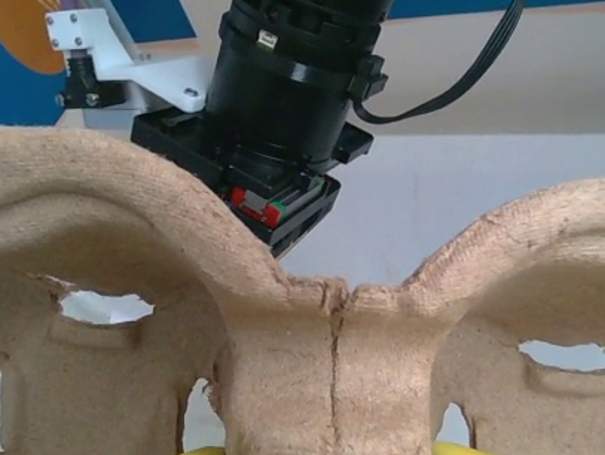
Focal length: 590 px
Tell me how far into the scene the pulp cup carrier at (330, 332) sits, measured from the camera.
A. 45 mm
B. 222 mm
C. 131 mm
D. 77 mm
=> D. 77 mm
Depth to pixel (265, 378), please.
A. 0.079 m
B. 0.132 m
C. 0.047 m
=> A. 0.079 m
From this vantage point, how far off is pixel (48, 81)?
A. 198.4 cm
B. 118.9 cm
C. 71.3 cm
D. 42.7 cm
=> C. 71.3 cm
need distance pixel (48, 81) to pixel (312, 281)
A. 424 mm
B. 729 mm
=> B. 729 mm
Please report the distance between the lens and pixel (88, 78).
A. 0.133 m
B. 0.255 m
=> B. 0.255 m
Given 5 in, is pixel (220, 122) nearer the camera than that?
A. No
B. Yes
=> A. No
